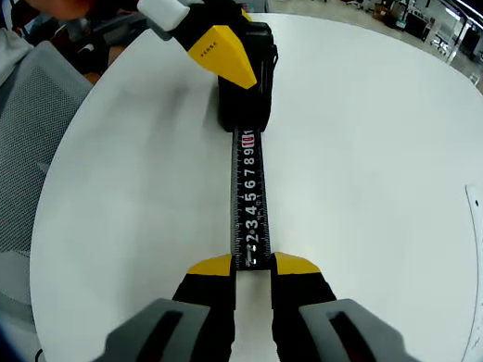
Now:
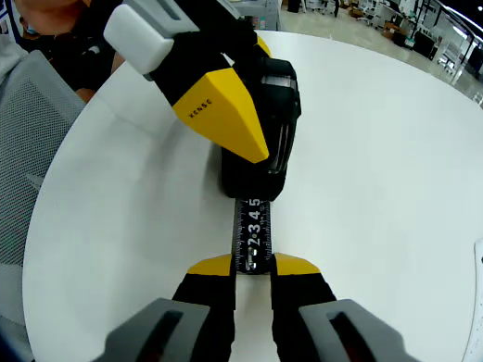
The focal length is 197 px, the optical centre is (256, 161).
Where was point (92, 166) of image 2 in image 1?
[102, 133]
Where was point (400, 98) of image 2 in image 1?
[379, 65]
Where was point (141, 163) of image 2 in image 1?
[148, 123]
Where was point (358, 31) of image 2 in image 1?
[348, 14]
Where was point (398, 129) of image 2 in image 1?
[376, 88]
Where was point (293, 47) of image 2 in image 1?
[281, 26]
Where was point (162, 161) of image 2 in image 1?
[167, 119]
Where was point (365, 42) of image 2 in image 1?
[355, 23]
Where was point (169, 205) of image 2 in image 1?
[173, 150]
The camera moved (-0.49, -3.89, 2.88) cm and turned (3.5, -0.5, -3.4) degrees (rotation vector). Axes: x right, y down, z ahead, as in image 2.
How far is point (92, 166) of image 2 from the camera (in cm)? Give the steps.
Same point in image 1: (102, 133)
Lens distortion: too large to triangulate
Estimated depth ≈ 15.7 cm
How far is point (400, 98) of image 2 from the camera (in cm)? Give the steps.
Same point in image 1: (379, 65)
Lens distortion: too large to triangulate
Estimated depth ≈ 24.6 cm
